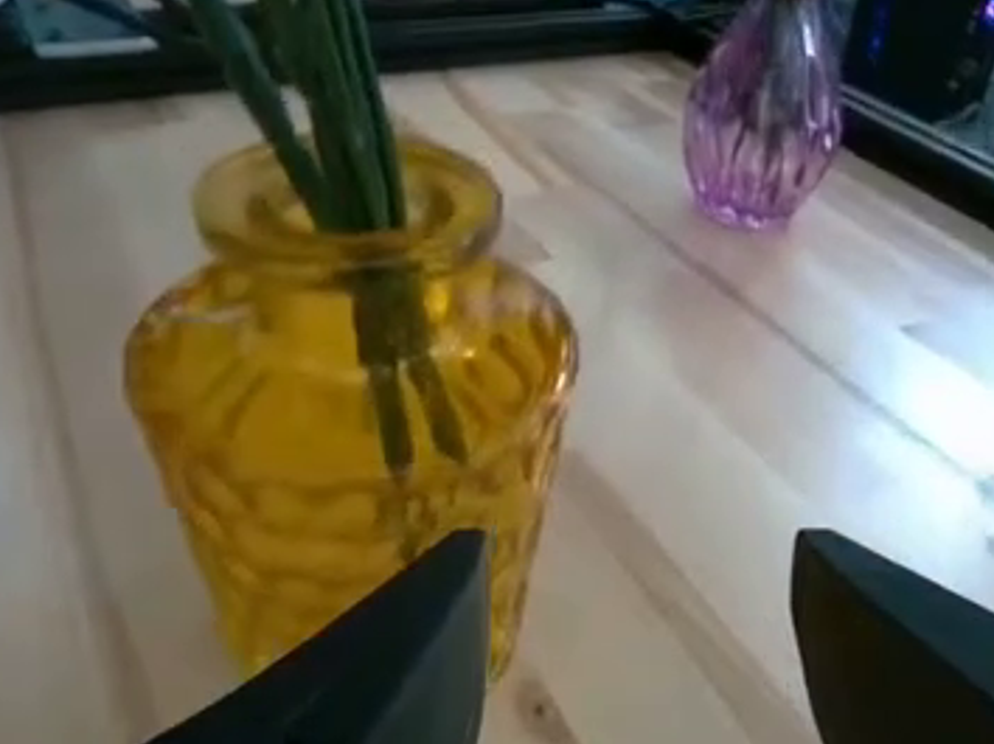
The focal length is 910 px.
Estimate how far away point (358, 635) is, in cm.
7.6
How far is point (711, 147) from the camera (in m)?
0.343
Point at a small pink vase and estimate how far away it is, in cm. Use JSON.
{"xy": [765, 110], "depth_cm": 32.8}
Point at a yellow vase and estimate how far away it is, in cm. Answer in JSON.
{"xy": [352, 444], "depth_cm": 12.9}
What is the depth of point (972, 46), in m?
2.724
